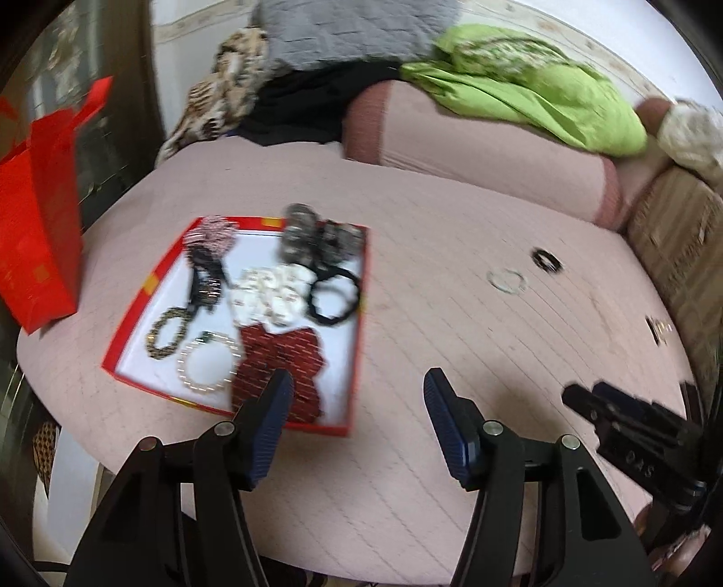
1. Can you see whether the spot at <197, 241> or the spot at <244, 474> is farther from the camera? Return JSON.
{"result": "spot at <197, 241>"}
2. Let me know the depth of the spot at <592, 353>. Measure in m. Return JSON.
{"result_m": 0.280}
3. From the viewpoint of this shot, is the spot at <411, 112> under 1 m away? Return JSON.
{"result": true}
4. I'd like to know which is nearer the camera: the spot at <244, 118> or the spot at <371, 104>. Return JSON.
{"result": "spot at <371, 104>"}
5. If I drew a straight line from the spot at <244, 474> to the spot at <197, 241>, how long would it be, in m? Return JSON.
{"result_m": 0.337}
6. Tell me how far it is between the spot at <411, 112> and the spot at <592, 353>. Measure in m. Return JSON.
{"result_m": 0.606}
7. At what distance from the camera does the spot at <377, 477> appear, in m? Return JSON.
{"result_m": 0.191}
